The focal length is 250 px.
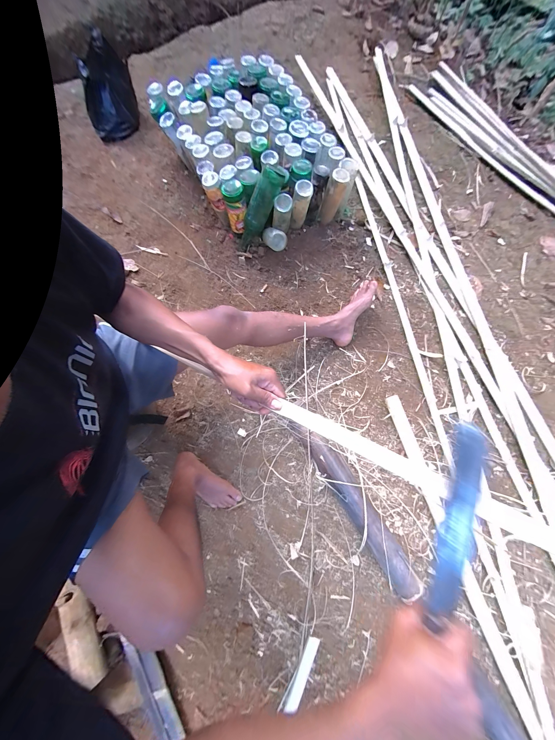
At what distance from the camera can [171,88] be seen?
0.910 meters

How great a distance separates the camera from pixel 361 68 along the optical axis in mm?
1342

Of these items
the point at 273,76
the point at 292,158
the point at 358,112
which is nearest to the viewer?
the point at 292,158

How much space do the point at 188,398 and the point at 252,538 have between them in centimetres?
49.2

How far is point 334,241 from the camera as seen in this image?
0.978m

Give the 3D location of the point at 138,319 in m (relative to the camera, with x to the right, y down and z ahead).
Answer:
(-0.221, -0.081, 0.391)

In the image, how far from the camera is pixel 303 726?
0.748 feet

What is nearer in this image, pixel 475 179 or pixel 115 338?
pixel 115 338

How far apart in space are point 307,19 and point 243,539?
2783mm

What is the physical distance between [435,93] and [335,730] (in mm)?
2116

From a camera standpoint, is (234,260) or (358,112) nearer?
(234,260)

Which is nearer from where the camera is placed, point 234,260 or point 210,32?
point 234,260

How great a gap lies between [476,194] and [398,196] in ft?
1.119

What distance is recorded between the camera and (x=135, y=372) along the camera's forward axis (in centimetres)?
56.3

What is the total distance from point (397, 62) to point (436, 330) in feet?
4.949

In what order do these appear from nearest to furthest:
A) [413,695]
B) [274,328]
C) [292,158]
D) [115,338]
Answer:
1. [413,695]
2. [115,338]
3. [274,328]
4. [292,158]

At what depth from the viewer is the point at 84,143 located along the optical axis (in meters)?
1.145

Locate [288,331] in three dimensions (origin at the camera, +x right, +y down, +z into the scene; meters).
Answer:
(0.035, -0.119, 0.758)

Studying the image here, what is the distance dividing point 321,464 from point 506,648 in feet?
2.310

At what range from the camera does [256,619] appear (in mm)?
729

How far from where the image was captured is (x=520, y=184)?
1.089m

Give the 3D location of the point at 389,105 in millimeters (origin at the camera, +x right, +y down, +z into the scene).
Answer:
(531, -1249, 1163)

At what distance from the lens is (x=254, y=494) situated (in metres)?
0.798
